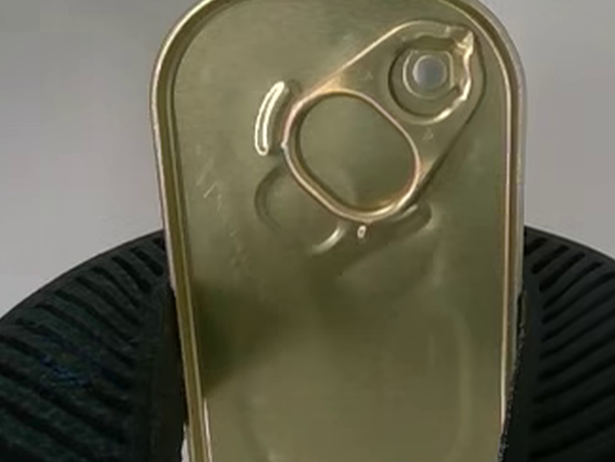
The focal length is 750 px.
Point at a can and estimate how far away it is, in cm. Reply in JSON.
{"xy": [337, 116], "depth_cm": 10.1}
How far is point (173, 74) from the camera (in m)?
0.101
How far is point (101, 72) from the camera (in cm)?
31.7
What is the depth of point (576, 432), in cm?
8.0
